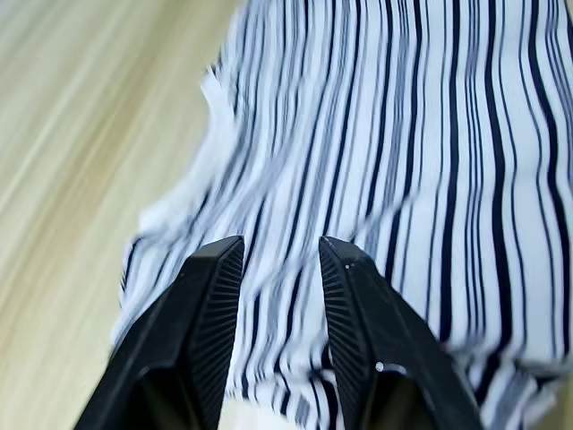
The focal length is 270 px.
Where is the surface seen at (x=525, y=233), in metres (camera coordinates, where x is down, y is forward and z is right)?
(0.001, 0.118, 0.103)

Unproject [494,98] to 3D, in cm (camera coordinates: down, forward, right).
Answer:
(-7.1, 14.6, 11.1)

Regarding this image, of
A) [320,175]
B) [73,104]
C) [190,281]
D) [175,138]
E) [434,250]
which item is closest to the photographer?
[190,281]

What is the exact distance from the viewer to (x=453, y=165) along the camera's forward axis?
0.141m

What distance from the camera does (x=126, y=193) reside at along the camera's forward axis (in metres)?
0.217

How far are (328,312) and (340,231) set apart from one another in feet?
0.233

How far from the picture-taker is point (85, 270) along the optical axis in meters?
0.203

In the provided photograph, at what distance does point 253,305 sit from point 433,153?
0.421ft

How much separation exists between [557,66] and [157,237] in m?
0.256

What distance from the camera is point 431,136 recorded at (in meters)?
0.152

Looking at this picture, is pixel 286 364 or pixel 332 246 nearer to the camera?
pixel 332 246

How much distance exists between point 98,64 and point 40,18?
24.8 cm

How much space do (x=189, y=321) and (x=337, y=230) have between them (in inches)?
4.14

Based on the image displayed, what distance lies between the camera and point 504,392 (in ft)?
0.339

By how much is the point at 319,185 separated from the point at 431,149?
0.064 m

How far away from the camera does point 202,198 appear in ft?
0.621

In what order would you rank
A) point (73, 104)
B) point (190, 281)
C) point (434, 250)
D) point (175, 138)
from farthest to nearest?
point (73, 104), point (175, 138), point (434, 250), point (190, 281)

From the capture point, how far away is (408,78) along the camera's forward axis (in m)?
0.169

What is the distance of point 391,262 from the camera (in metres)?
0.133

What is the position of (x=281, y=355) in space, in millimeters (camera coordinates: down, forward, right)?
(62, 134, -4)

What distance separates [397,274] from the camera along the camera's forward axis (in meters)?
0.130

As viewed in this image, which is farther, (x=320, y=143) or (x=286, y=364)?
(x=320, y=143)

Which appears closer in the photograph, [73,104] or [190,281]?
[190,281]
